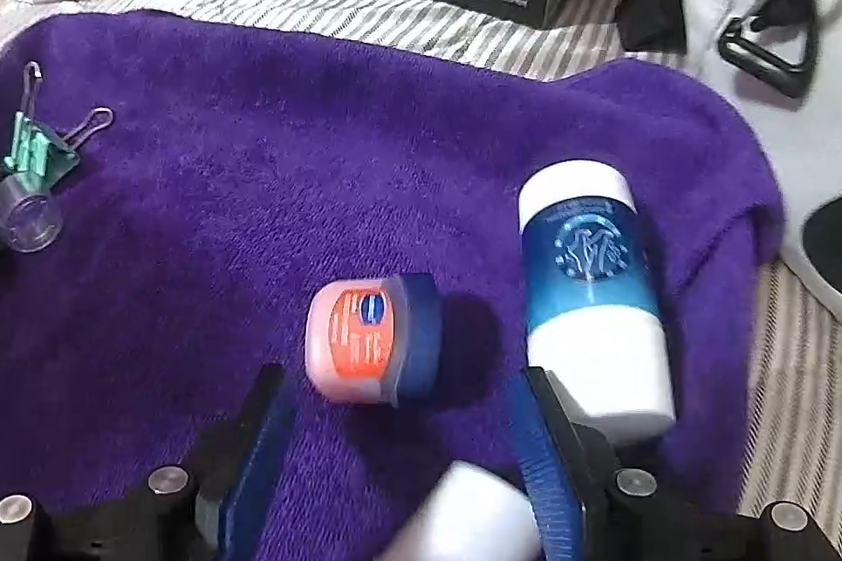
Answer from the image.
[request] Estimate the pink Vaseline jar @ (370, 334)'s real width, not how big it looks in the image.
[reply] 3.5 centimetres
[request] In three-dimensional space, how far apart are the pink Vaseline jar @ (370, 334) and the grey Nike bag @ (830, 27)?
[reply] 15.9 centimetres
